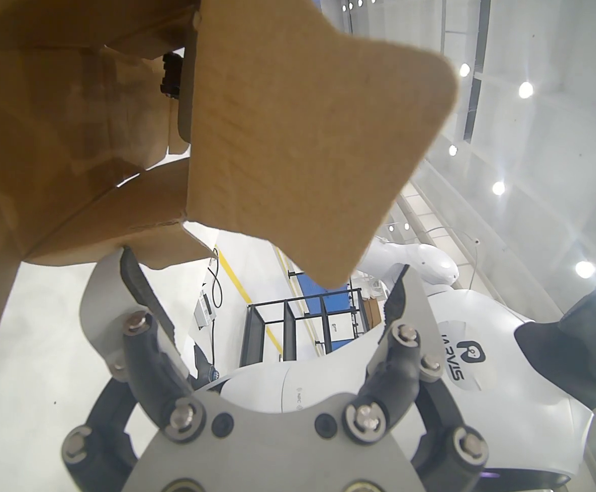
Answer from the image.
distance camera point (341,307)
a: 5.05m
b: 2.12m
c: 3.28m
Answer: c
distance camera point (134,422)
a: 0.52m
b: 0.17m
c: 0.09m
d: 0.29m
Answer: d
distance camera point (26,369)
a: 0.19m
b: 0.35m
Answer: a
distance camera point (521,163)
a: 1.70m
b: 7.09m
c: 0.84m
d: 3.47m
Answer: d
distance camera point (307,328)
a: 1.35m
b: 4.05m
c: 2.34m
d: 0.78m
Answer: b
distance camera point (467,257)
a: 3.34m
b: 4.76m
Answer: b
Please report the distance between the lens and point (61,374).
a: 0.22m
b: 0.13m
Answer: a
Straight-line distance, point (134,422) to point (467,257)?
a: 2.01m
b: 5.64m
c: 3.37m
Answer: b
